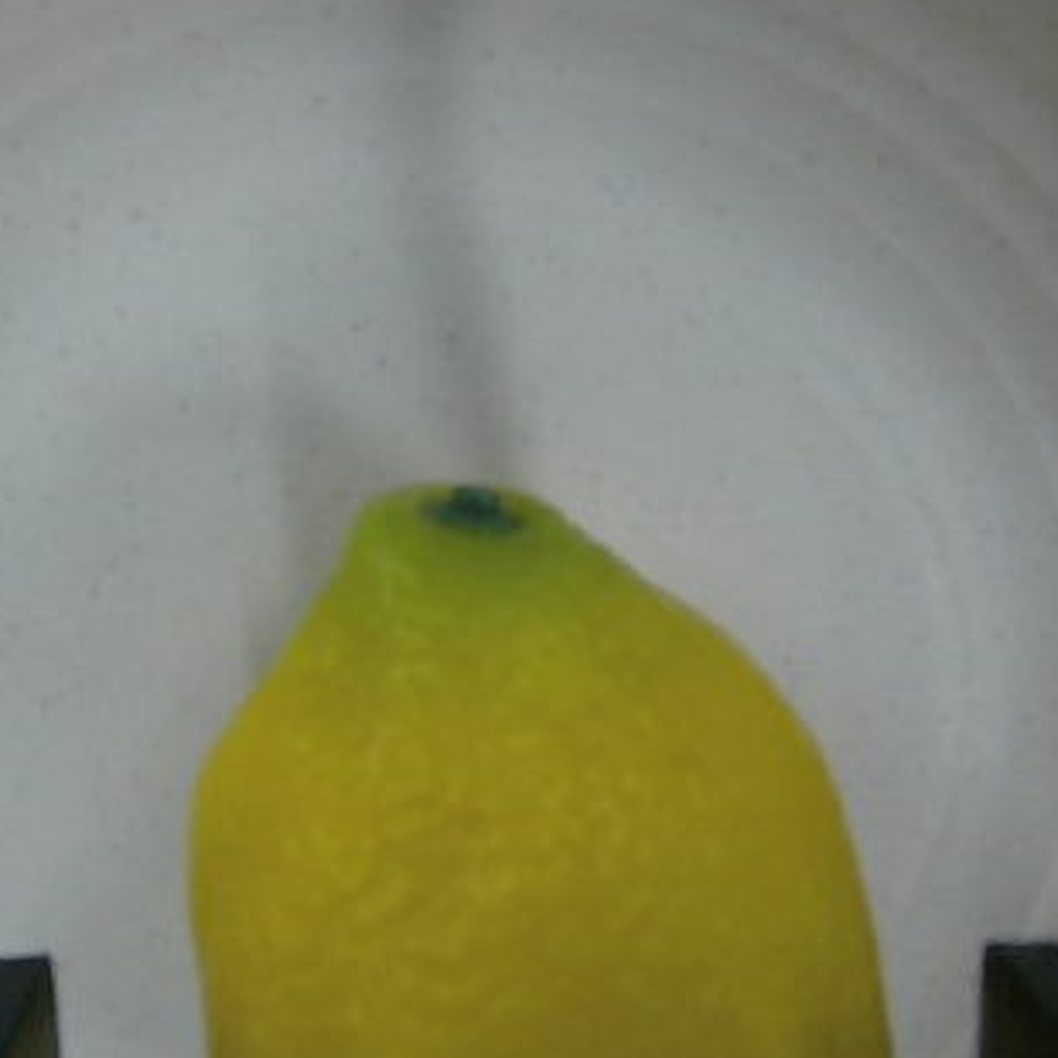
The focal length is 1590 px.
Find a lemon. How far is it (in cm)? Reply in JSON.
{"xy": [537, 930], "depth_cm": 11.7}
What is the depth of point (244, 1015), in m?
0.12
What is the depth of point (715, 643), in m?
0.13
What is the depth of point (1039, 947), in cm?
14.1
